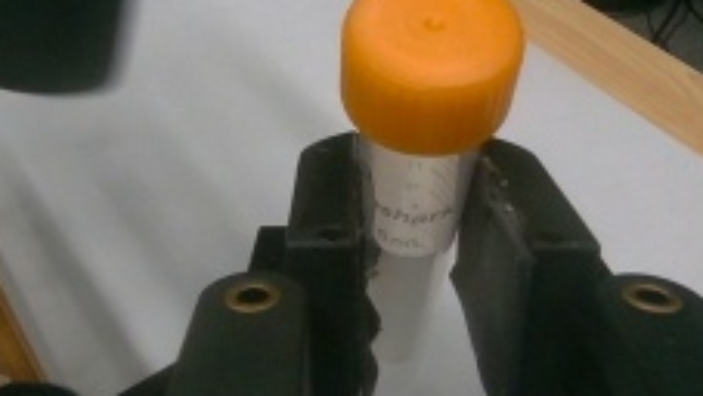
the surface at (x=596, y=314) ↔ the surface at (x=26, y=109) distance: 355 millimeters
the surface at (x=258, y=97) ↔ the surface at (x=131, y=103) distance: 69 millimeters
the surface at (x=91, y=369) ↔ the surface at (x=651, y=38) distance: 1580 millimeters
